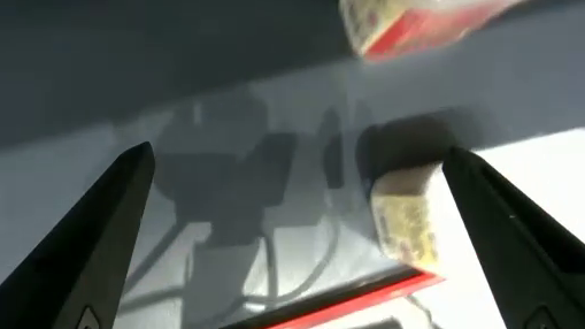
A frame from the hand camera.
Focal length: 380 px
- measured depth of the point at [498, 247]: 0.099 m
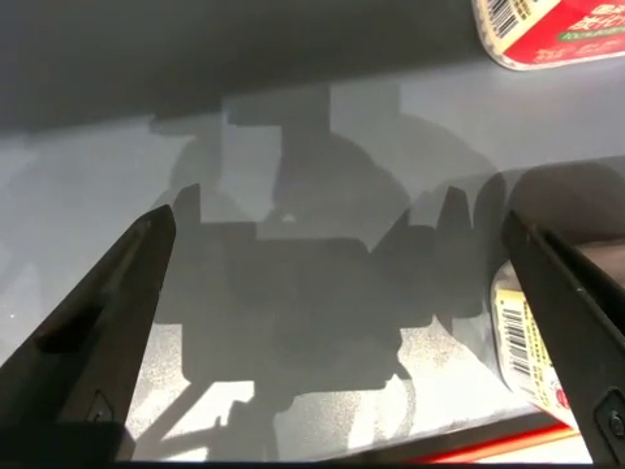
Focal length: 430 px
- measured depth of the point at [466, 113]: 0.165 m
